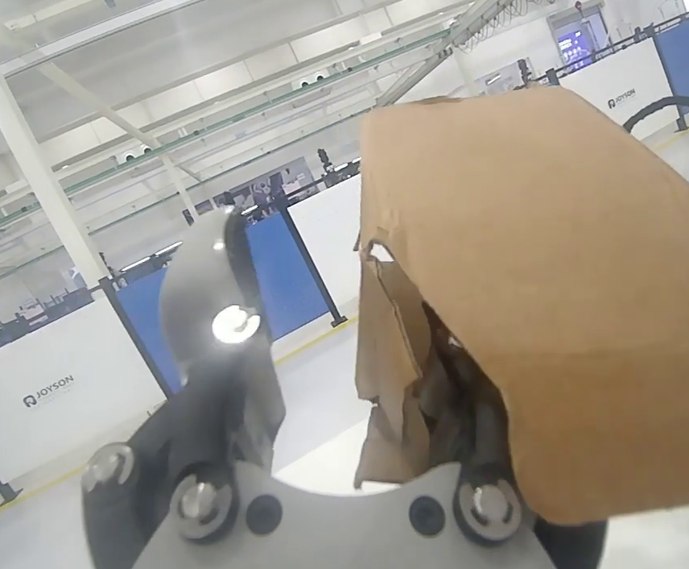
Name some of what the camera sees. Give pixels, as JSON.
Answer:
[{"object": "carton", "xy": [558, 305]}]

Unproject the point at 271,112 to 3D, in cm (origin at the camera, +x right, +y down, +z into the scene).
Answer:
(-108.5, -254.9, 551.2)

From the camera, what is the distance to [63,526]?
240.6 cm

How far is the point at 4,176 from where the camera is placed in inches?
189.77

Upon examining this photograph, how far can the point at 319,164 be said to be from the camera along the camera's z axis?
5.522 meters

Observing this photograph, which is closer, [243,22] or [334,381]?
[334,381]

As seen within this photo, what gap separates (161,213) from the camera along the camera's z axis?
547.4cm

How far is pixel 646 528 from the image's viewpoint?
0.351 metres

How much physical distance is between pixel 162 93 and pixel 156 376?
4108 millimetres

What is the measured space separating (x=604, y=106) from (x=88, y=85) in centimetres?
597.0

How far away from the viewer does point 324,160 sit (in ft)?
17.695

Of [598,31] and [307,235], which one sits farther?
[598,31]

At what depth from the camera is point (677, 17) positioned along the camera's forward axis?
3.506 metres

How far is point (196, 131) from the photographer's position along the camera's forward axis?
5.483 metres

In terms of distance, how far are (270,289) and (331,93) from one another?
3.671 metres

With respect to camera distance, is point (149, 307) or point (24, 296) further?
point (24, 296)

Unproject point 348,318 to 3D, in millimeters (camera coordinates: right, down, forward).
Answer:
(41, 293, 3406)

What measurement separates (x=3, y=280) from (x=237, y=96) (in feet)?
13.412
